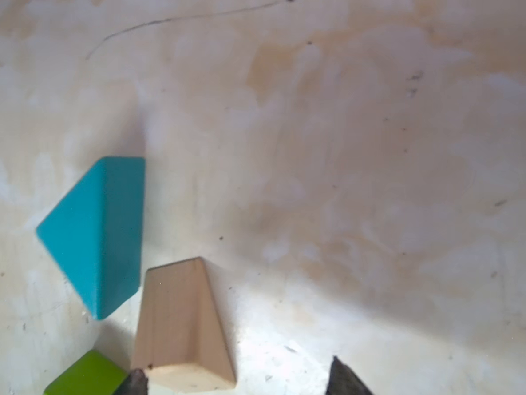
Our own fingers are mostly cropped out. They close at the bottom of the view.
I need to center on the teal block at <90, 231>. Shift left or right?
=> Left
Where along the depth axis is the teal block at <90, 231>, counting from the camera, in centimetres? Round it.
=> 11 cm
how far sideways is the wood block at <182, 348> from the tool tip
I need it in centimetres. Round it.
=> 2 cm to the left
